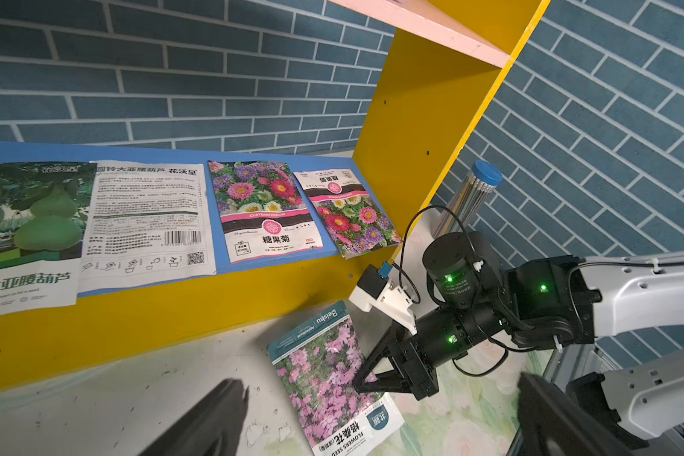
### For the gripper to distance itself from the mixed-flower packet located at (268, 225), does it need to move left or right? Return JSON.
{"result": "right"}

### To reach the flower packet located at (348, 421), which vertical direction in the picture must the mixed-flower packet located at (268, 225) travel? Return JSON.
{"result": "down"}

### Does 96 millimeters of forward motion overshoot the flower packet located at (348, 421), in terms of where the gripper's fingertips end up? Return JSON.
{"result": false}

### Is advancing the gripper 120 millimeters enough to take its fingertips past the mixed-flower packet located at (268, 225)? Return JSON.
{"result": false}

